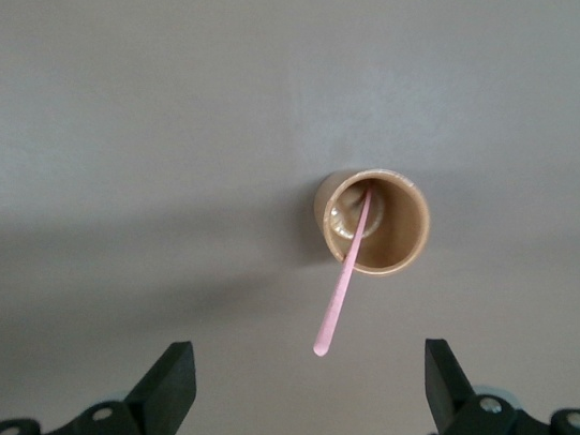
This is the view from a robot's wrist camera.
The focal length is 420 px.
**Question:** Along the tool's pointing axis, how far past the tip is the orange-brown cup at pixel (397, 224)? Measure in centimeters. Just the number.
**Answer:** 21.2

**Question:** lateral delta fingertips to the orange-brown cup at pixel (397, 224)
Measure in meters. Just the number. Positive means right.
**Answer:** 0.067

